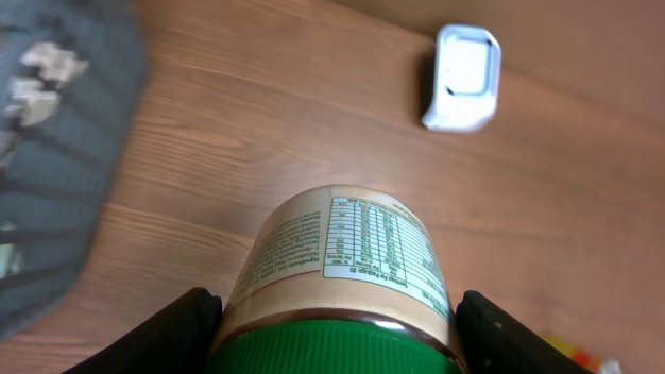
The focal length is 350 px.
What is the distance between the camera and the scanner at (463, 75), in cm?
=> approx. 47.4 centimetres
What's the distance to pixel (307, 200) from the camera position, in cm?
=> approx. 10.3 centimetres
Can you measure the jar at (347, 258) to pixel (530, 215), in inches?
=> approx. 22.6 inches
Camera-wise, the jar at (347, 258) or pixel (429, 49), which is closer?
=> the jar at (347, 258)
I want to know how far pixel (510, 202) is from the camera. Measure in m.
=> approx. 0.552 metres
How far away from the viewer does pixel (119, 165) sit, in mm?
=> approx. 440 millimetres
